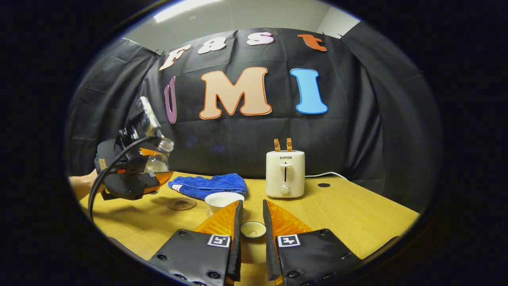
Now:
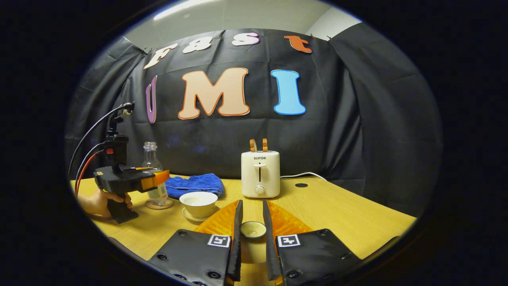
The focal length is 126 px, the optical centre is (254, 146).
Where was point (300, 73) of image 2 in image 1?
[319, 71]
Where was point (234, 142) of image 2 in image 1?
[257, 142]
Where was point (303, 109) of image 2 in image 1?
[325, 108]
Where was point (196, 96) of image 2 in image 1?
[216, 96]
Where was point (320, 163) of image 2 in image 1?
[342, 163]
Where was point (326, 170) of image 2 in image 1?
[347, 170]
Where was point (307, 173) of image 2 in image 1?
[329, 173]
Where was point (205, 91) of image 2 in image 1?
[226, 91]
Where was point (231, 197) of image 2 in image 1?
[254, 197]
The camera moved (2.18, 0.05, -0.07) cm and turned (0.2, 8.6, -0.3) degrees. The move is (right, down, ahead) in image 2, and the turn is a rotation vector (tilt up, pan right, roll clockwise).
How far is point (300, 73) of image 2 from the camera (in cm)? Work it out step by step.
Match in image 1: (319, 71)
Lens distortion: too large to triangulate
Depth by eye ≈ 58.2 cm
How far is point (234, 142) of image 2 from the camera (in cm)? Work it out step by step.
Match in image 1: (257, 142)
Lens distortion: small
Without the rotation = (257, 142) rotated by (-0.2, -8.6, 0.3) degrees = (238, 142)
Shift in x = 238 − 234 = 4 px, too small to triangulate
Depth by eye ≈ 61.6 cm
